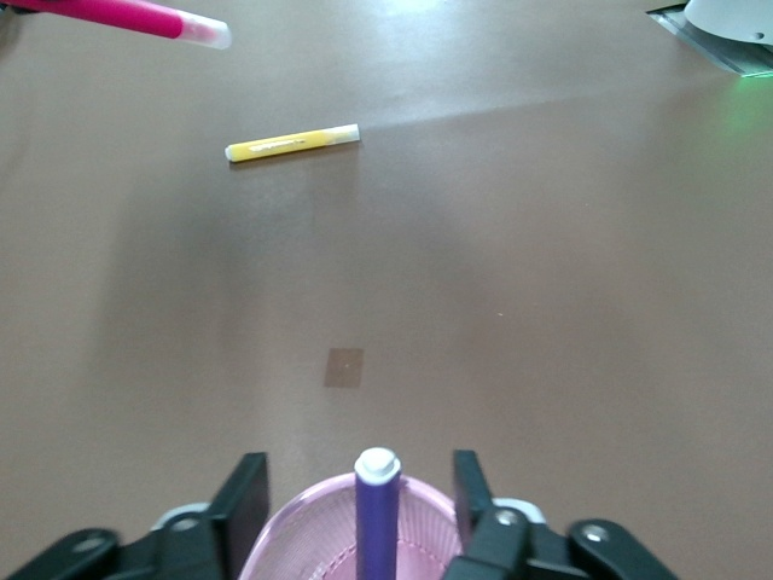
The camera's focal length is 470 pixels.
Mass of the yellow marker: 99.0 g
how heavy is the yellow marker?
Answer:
99.0 g
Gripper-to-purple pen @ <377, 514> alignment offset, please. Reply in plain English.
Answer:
0.2 in to the right and 0.3 in down to line up with the purple pen @ <377, 514>.
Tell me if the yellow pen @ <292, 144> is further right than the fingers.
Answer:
no
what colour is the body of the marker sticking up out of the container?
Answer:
Purple
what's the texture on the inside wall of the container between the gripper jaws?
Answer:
It has a fine ribbed or mesh-like texture.
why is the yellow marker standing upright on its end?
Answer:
It isn't upright; the yellow marker is lying on its side on the brown surface.
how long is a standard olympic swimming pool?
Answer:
An Olympic swimming pool is 50 metres long.
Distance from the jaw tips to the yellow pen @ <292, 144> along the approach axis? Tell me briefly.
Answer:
About 12.6 in.
